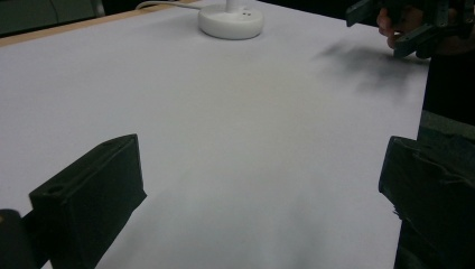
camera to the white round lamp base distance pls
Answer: 39.4 cm
